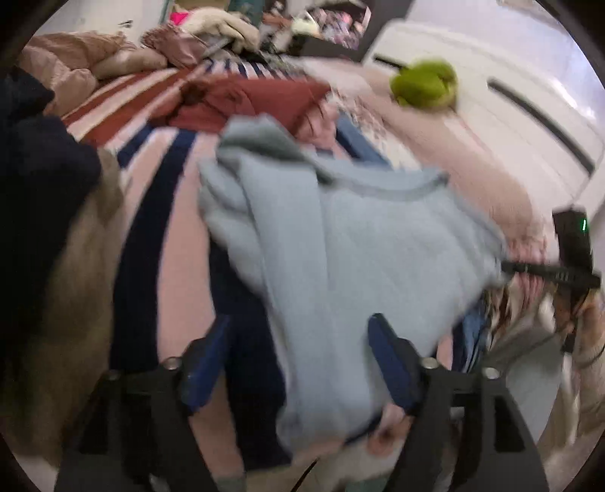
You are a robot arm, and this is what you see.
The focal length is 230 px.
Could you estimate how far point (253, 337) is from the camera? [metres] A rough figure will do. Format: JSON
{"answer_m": 0.13}
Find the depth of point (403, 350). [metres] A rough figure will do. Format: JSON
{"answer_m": 0.08}
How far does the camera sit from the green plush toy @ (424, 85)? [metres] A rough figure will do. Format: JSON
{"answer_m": 0.52}
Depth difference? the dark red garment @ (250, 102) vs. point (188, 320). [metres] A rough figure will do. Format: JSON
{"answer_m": 0.15}
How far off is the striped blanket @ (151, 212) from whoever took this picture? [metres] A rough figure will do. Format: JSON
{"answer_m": 0.16}
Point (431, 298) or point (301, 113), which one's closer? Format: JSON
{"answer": "point (431, 298)"}
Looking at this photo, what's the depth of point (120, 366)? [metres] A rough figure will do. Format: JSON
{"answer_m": 0.09}
